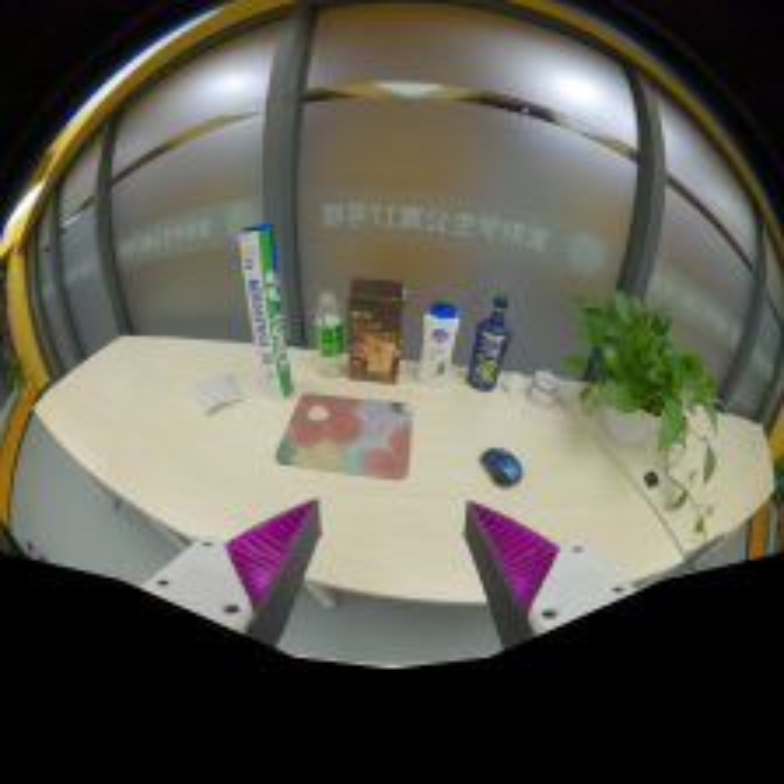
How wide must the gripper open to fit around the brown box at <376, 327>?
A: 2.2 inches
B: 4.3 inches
B

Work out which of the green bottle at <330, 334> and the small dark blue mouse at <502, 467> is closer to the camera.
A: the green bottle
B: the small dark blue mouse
B

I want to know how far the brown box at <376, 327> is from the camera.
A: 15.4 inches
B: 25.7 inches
B

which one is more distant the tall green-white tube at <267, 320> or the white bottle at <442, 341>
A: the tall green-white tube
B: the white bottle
B

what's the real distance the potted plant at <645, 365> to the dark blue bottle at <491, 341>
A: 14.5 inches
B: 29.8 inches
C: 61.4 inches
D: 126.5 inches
A

